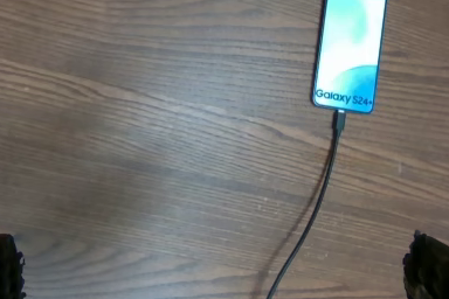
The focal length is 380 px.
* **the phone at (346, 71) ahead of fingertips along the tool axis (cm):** 34.0
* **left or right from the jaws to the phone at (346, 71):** right
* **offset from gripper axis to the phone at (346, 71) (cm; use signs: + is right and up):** (16.2, -6.4)
